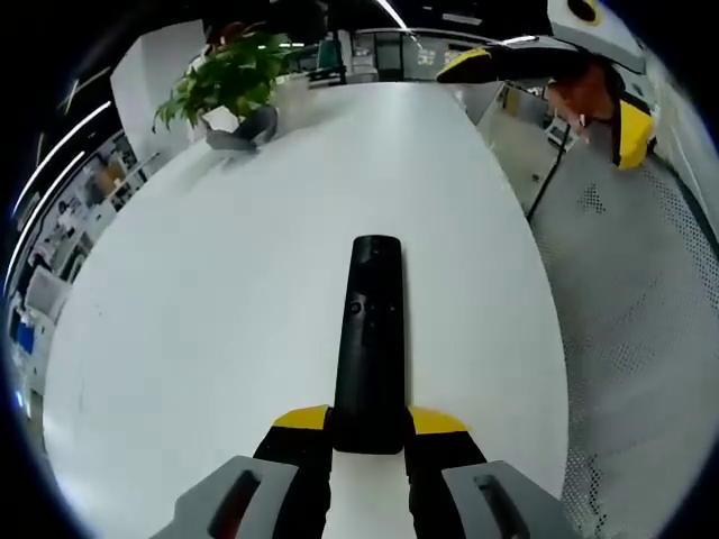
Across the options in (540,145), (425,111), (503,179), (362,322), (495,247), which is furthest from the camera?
(540,145)

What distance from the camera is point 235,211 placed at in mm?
258

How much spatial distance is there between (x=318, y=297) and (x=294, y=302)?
1.9cm

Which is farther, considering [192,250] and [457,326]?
[192,250]

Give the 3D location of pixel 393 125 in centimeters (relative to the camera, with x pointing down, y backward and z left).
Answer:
(-32.6, -39.1, -4.3)

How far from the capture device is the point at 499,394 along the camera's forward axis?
124 millimetres

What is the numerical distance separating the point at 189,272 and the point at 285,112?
0.441 meters

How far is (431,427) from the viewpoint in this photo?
81 millimetres

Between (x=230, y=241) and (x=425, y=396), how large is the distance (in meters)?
0.239

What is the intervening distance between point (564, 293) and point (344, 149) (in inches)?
13.82

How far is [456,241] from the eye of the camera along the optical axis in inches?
7.76

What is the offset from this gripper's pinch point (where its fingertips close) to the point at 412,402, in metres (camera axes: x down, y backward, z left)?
(0.017, -0.005, -0.027)

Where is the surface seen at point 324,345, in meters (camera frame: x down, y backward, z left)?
(0.038, -0.154, 0.032)

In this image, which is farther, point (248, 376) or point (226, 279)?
point (226, 279)

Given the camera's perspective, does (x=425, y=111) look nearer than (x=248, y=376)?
No

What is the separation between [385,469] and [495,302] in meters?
0.137

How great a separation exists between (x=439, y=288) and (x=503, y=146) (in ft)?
8.081

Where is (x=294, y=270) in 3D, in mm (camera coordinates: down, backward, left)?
(-16, -192, 65)

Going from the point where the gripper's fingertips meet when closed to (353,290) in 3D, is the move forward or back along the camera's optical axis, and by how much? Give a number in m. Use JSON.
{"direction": "forward", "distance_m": 0.021}

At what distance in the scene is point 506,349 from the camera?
14.0cm

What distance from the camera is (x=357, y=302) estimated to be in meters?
0.139

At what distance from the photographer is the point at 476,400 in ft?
0.409

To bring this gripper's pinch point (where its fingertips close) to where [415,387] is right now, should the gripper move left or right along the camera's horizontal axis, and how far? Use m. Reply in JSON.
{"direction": "right", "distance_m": 0.029}

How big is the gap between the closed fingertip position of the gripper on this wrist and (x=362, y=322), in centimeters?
3.2

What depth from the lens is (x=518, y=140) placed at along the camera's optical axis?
1889 millimetres

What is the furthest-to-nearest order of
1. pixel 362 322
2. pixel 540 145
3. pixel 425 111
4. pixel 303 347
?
1. pixel 540 145
2. pixel 425 111
3. pixel 303 347
4. pixel 362 322

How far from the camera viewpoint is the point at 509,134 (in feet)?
6.550
